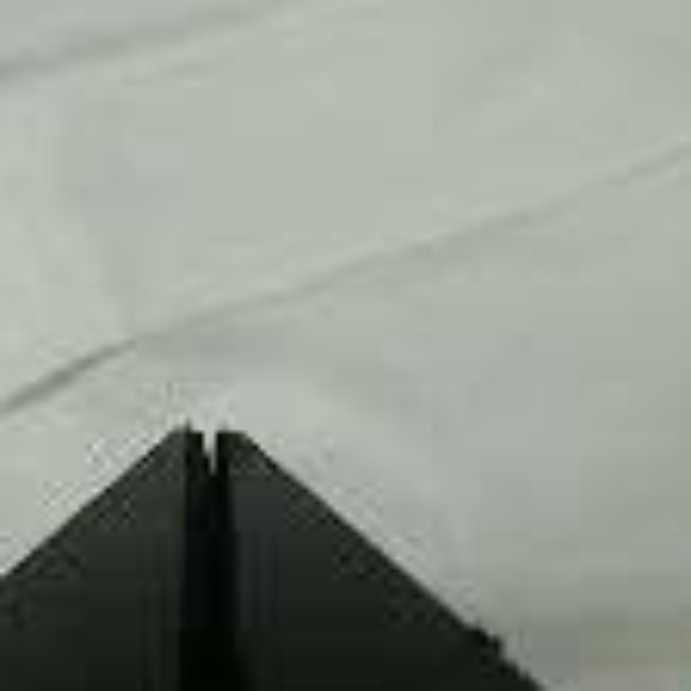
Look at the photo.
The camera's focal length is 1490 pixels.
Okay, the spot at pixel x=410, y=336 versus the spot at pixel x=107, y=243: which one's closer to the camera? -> spot at pixel x=107, y=243
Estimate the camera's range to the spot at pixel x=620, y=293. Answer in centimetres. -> 36.0
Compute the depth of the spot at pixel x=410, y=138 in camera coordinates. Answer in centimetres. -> 32.5
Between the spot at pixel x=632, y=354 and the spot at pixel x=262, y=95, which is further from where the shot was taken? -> spot at pixel x=632, y=354
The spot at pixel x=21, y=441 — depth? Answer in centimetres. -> 27.7
